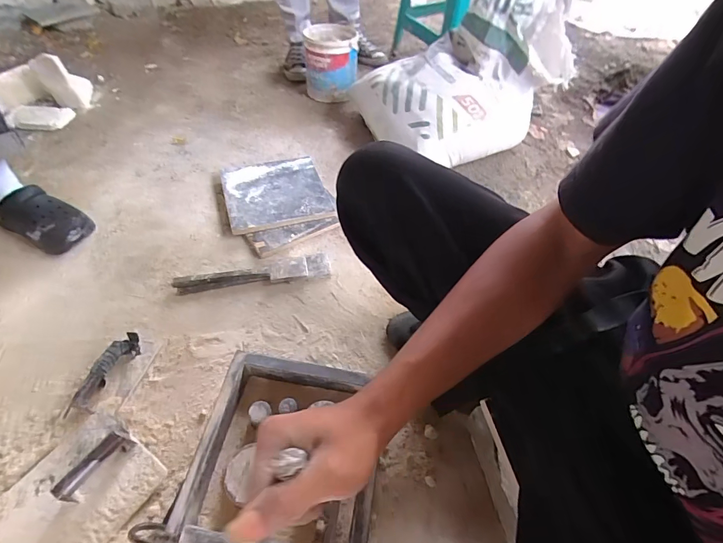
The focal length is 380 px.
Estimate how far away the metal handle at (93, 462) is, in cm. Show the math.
Opposite edges: (57, 499), (128, 433)
Physical size ≈ 14.1 cm
Apparent size = √((128 − 57)² + (499 − 433)²) = 97 px
Distance from the camera = focal length × physical size / apparent size = 380 × 14.1 / 97 = 55.2 cm
